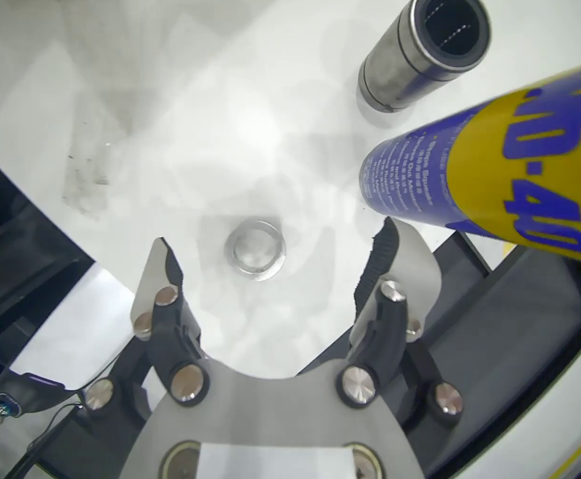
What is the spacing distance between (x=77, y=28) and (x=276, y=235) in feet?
0.758

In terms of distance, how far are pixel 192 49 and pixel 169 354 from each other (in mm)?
207

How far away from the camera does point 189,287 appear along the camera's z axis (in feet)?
0.656

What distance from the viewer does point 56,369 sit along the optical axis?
450mm

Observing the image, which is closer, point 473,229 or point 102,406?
point 102,406

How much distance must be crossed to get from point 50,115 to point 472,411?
86.2 centimetres

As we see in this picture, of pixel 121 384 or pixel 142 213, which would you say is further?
pixel 142 213

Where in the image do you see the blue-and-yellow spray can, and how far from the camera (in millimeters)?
(483, 162), 80 millimeters

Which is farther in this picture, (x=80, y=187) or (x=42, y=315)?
(x=42, y=315)

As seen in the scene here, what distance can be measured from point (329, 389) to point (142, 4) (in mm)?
267

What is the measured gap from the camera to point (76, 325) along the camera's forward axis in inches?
17.26

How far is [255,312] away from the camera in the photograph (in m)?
0.209

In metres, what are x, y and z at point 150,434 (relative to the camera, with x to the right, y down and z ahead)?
(-0.032, 0.044, 0.048)

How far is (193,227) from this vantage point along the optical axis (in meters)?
0.189

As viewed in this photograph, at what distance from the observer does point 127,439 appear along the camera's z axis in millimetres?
56

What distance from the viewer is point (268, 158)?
0.181m

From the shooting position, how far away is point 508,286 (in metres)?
0.457

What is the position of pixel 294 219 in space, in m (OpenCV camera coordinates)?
(0.002, -0.017, 0.194)
